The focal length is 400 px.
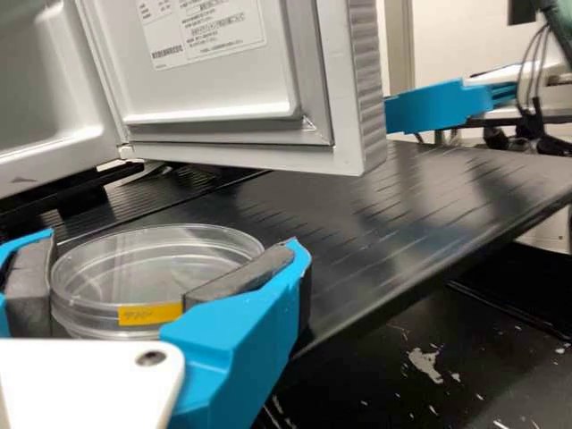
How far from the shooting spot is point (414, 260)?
0.699 feet

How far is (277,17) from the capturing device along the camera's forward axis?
23.3cm

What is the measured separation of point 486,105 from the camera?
279mm

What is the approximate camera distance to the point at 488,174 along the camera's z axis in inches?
12.23

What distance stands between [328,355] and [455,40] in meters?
0.787

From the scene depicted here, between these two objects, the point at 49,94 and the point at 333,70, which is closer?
the point at 333,70

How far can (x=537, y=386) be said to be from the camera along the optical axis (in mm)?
301

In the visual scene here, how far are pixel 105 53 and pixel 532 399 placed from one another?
0.477 meters

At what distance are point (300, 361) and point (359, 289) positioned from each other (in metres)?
0.052

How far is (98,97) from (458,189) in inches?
15.03

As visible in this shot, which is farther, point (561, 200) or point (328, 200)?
point (328, 200)

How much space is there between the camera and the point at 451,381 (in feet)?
1.053

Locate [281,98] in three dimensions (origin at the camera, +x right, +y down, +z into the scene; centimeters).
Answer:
(-0.1, -7.2, 25.8)

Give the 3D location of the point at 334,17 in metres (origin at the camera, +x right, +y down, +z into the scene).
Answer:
(0.027, -0.101, 0.211)

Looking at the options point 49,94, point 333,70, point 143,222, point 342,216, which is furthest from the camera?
point 49,94

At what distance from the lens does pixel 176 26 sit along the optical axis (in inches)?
12.02

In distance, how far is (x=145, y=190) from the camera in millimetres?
461

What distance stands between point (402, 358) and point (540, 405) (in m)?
0.104

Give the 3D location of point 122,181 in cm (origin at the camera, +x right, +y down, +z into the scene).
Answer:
(-19.9, -3.7, 50.3)

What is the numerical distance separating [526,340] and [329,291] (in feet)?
0.807

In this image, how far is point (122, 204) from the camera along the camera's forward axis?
1.405 feet

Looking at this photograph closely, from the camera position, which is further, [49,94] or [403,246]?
[49,94]

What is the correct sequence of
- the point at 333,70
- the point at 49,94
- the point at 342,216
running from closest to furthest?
1. the point at 333,70
2. the point at 342,216
3. the point at 49,94
